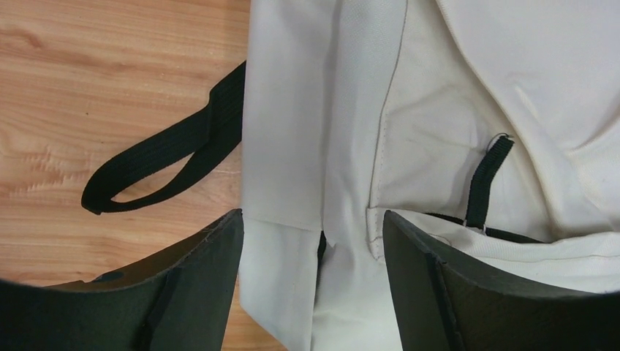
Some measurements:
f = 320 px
| camera range to the black strap near (205,135) | 23.5 cm |
| the black strap near (205,135) lateral displacement | Left: 8.1 cm |
| L/R of the bag near (431,106) w.r.t. gripper | Right |
